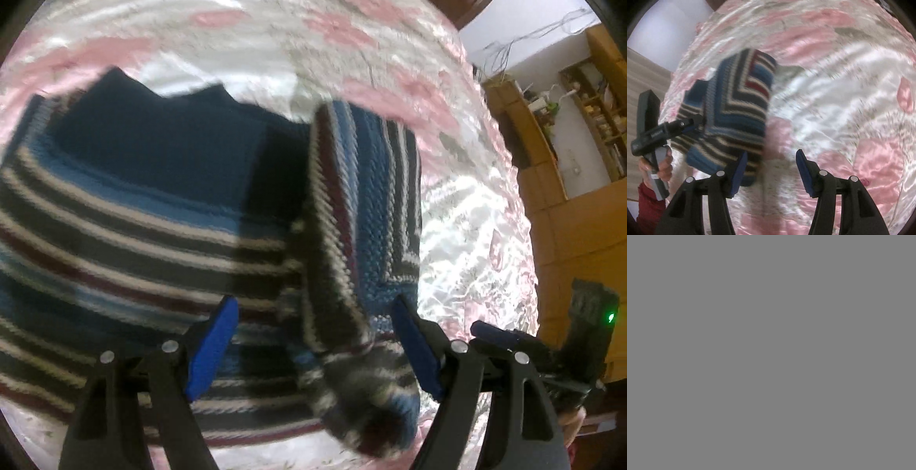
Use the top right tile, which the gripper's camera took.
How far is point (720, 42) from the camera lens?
1.294ft

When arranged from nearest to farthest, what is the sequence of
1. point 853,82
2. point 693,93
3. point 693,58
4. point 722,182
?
point 722,182, point 853,82, point 693,93, point 693,58

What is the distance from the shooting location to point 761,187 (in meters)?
0.179

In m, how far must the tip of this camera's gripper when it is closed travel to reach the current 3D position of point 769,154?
0.067

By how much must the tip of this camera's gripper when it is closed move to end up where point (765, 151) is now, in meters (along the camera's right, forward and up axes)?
(-0.011, 0.068, -0.016)

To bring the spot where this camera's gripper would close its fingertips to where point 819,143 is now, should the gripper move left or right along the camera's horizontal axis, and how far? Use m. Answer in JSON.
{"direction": "right", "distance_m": 0.077}

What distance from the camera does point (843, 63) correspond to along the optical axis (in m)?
0.174

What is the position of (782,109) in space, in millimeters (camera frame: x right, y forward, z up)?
(21, 204, 25)

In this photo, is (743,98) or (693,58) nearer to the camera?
(743,98)

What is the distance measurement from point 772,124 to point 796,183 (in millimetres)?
115

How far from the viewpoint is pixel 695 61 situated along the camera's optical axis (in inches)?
17.98

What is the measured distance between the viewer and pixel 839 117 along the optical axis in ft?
0.532

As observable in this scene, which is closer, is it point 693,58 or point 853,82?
point 853,82

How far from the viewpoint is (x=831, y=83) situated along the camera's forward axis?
180mm

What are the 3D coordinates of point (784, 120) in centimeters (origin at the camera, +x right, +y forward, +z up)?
(2.4, 19.7, 0.4)

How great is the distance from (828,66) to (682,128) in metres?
0.297

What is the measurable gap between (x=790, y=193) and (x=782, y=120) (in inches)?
5.11

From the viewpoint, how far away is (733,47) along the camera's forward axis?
0.340 m

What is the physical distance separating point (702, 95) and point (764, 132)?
275 mm

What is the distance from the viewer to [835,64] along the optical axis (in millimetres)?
182

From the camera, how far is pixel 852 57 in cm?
16.3

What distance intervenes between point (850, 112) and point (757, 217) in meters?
0.265

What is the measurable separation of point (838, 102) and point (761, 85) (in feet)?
0.472

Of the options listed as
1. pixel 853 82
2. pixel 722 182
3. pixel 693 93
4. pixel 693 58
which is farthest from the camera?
pixel 693 58

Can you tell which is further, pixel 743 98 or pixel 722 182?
pixel 743 98

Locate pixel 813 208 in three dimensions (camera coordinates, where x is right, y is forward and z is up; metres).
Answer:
(0.069, 0.132, -0.141)

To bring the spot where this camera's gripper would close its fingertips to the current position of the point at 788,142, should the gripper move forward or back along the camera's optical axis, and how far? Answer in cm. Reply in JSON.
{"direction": "forward", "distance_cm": 5.6}
